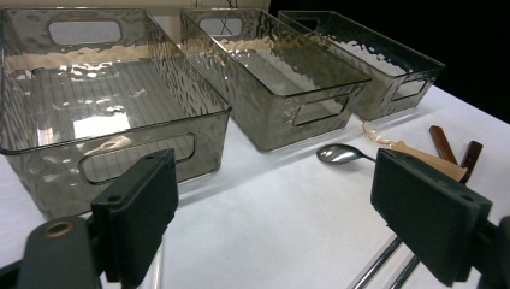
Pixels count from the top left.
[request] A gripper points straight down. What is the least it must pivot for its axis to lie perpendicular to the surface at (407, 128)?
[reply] 0 deg.
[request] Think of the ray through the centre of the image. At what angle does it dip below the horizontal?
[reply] 41 deg.
